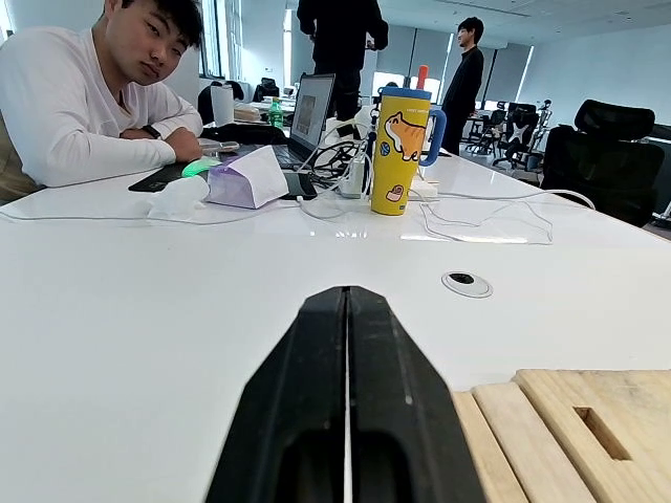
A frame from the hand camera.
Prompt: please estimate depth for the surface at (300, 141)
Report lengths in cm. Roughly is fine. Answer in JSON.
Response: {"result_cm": 103}

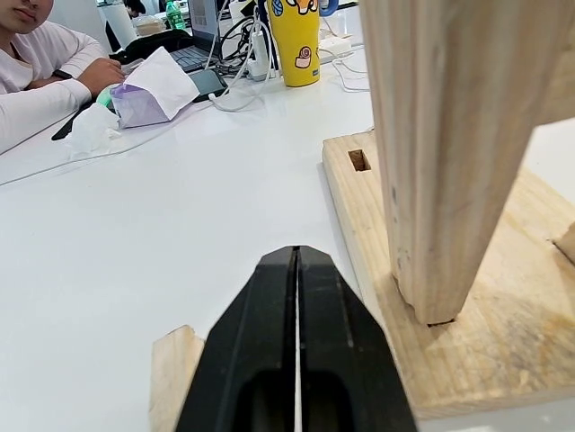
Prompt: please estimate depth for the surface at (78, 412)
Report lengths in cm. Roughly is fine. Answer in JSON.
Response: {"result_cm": 15}

